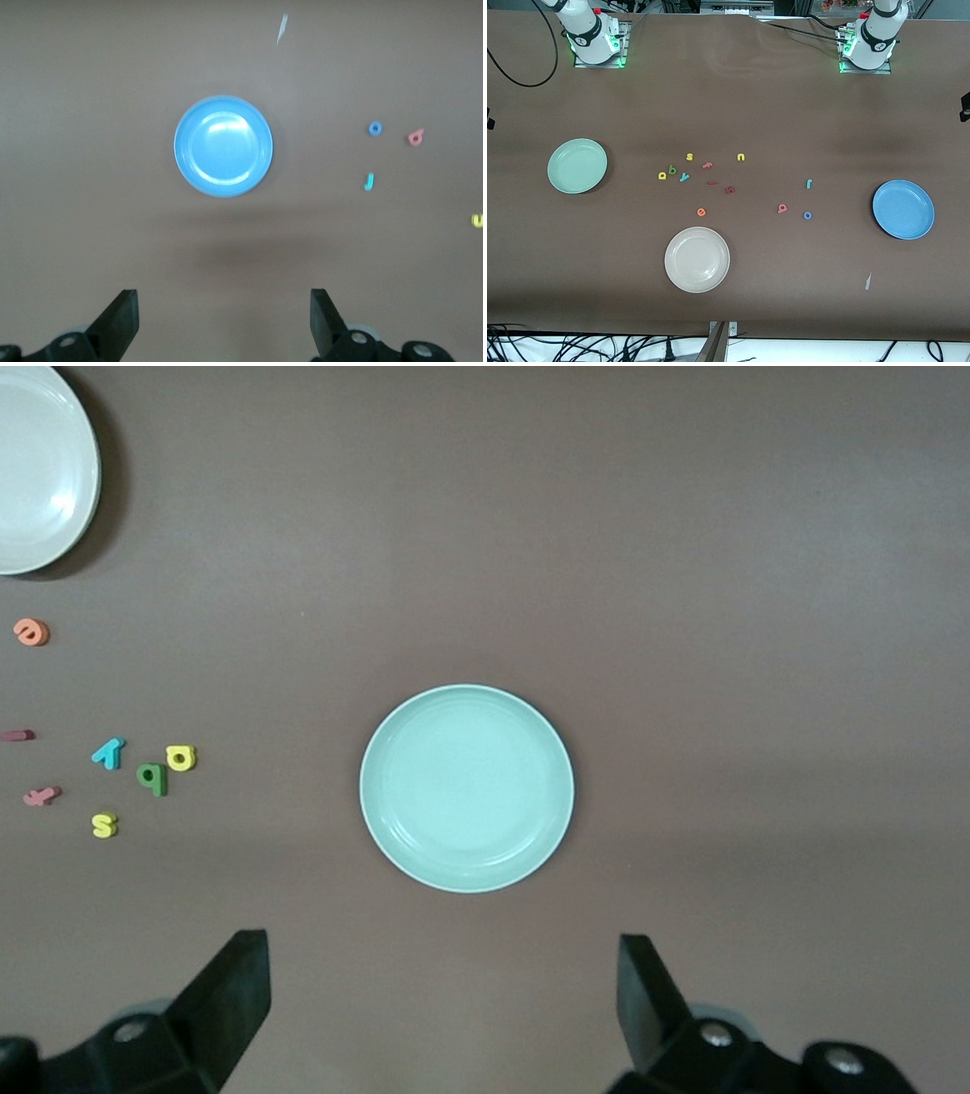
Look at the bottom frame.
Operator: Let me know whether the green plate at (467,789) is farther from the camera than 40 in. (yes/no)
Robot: No
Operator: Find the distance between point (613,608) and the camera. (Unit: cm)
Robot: Approximately 53.7 cm
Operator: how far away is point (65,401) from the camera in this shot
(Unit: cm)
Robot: Approximately 52.6 cm
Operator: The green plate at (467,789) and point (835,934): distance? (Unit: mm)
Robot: Approximately 389 mm
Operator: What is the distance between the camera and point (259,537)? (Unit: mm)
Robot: Approximately 546 mm
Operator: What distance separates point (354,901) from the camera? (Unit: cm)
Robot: Approximately 60.1 cm
